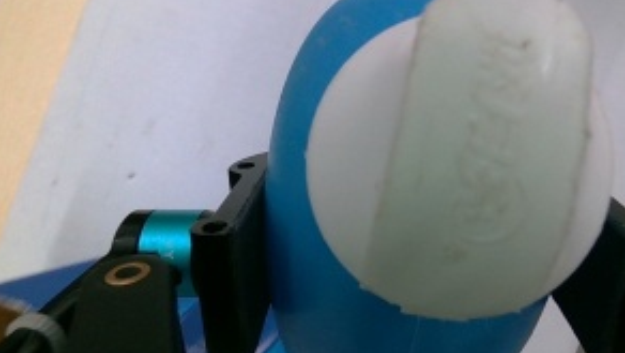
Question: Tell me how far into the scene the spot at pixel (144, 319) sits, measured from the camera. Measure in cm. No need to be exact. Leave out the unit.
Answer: 6

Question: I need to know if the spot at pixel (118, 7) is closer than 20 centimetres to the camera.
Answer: no

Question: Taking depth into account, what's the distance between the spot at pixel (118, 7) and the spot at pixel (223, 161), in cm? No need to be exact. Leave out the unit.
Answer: 17

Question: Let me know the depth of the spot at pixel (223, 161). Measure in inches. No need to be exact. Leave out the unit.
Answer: 16

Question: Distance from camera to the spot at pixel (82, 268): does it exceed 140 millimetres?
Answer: yes

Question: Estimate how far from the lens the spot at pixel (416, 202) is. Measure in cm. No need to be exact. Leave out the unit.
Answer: 6

